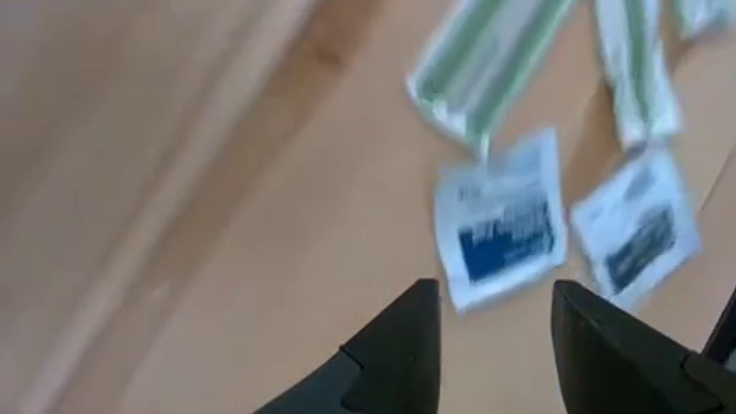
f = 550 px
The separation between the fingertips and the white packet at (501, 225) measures 0.088 meters.
